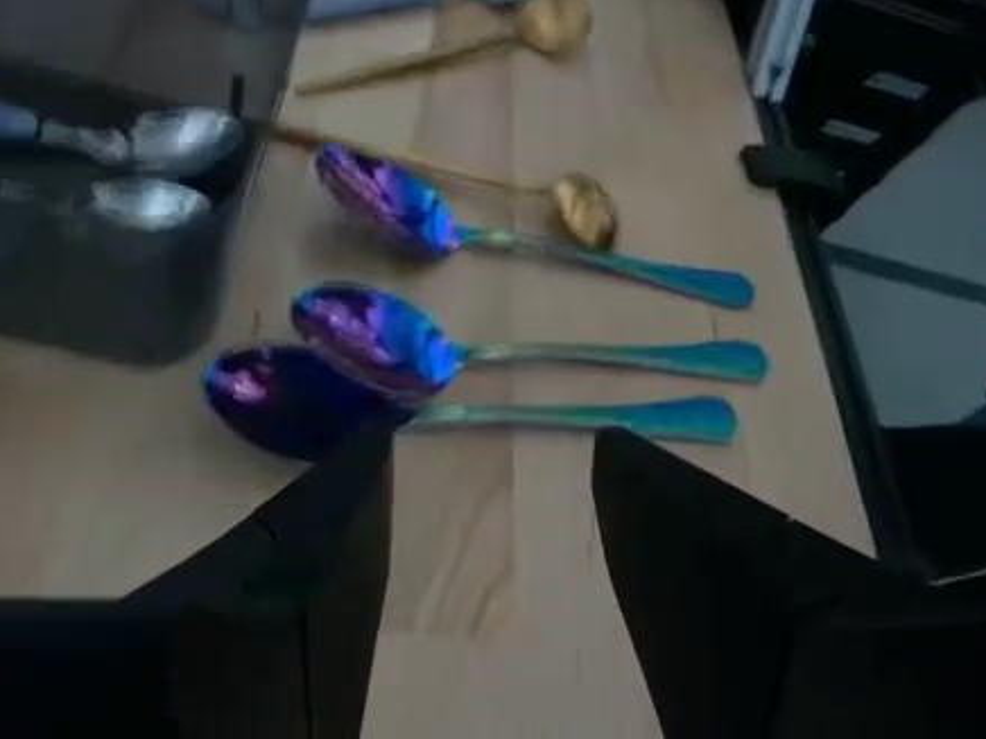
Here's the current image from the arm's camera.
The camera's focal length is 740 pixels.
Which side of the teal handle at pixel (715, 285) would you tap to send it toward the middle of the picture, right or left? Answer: right
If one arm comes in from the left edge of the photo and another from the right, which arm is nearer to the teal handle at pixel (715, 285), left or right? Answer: right
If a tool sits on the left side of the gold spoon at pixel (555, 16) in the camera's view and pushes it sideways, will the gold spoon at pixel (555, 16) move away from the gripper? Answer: yes
